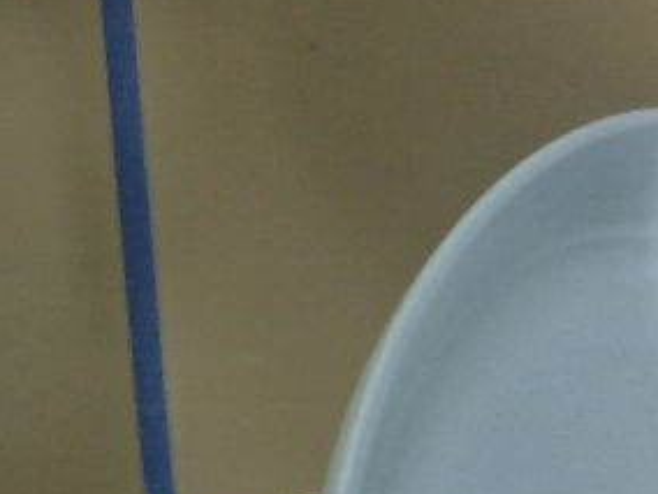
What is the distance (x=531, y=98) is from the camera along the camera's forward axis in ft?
1.213

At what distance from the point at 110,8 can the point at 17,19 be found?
28 millimetres

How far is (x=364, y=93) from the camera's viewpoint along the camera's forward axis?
1.151 feet

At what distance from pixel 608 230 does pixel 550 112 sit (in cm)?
18.6

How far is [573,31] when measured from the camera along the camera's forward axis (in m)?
0.374

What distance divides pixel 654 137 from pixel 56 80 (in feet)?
0.638

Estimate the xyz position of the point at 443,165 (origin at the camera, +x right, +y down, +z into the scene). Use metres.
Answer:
(0.038, -0.027, 0.360)

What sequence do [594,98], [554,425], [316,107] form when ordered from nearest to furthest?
[554,425] < [316,107] < [594,98]

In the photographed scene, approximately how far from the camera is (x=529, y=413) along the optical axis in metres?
0.186

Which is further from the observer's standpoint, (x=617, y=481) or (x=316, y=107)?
(x=316, y=107)

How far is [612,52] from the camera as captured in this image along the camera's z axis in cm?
37.9

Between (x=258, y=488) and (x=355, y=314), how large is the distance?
0.064m

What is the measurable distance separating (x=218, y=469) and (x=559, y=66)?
17.7 centimetres

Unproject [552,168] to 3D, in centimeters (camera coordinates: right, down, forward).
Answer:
(3.5, -1.2, 17.5)

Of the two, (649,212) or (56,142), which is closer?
(649,212)

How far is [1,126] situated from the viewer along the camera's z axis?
0.314m

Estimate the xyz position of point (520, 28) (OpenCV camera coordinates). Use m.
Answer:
(0.063, -0.073, 0.368)

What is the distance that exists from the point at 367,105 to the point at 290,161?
32 mm

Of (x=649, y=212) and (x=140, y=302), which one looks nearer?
(x=649, y=212)

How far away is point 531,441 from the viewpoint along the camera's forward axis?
18.6 centimetres

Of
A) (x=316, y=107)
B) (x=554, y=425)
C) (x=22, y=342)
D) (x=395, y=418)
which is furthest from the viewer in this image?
(x=316, y=107)

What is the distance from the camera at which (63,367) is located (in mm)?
323

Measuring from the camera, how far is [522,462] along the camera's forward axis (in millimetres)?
185
